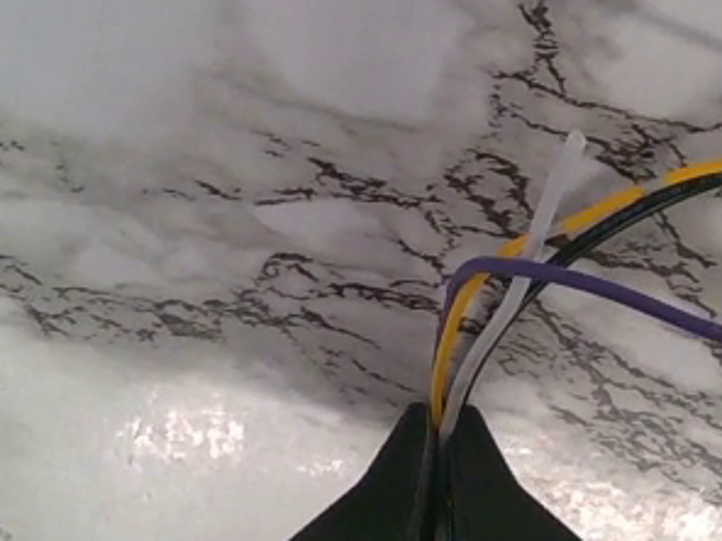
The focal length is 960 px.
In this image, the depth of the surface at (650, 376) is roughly 15 cm.
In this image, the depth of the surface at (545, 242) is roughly 14 cm.
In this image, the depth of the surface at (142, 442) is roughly 15 cm.
